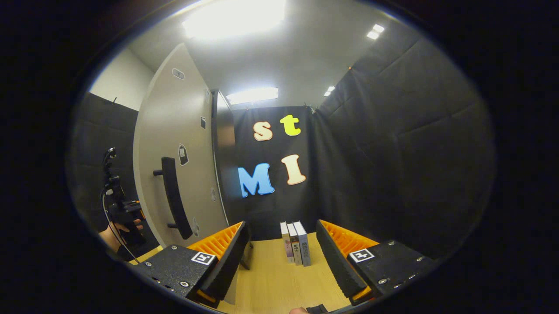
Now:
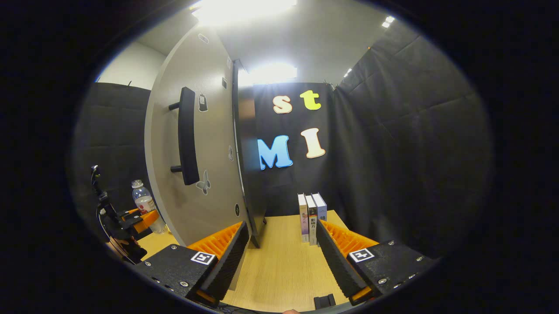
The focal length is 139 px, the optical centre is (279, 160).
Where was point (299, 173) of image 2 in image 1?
[281, 200]
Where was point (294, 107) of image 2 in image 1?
[274, 133]
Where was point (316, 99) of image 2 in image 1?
[296, 124]
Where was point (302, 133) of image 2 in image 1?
[282, 160]
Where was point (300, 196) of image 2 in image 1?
[282, 224]
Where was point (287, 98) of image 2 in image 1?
[267, 124]
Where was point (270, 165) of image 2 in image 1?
[252, 192]
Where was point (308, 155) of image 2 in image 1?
[289, 182]
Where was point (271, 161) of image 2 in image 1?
[253, 189]
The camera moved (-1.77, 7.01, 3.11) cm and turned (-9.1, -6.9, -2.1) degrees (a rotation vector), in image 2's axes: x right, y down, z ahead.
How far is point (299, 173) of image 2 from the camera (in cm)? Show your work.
Same point in image 1: (281, 200)
Lens distortion: too large to triangulate
Depth ≈ 108.2 cm
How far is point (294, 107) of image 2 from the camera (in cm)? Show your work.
Same point in image 1: (274, 133)
Lens distortion: too large to triangulate
Depth ≈ 118.7 cm
